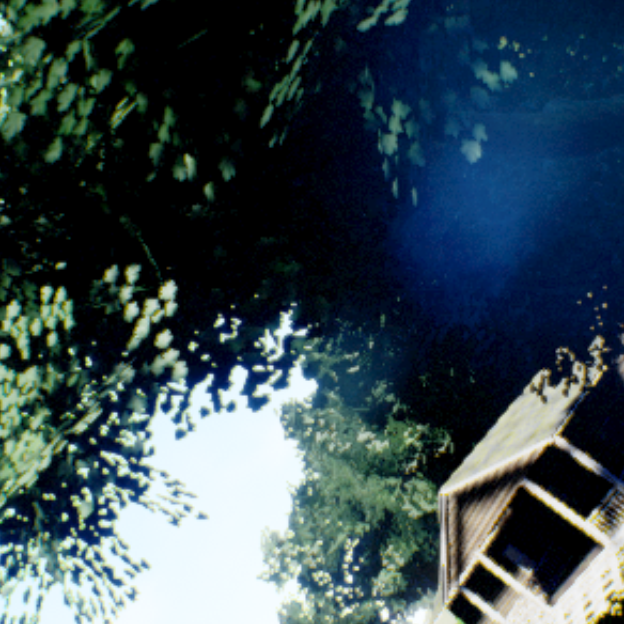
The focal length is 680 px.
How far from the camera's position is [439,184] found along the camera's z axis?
681 centimetres

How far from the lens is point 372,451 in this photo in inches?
2976

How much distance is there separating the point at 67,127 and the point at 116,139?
0.99 m

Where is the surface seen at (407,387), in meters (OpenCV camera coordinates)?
(7.29, 5.49, 49.56)

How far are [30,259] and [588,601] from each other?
938 inches

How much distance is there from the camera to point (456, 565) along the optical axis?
27.2 m

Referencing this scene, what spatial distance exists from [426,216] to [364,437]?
161ft

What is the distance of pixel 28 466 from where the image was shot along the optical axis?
484 centimetres

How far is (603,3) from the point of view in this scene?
6.62 m

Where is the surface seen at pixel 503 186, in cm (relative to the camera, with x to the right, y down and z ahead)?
(219, -142, 745)

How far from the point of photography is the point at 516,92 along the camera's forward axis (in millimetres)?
9239

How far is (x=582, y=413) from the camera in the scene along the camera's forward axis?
2595cm

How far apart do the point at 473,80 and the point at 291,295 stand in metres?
4.36

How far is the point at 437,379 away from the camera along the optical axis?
4582 cm

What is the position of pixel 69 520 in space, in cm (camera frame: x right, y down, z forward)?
(-185, 163, 573)

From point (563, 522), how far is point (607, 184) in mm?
24309

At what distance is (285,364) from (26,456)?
6.74 feet

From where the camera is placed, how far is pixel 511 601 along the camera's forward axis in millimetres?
33739
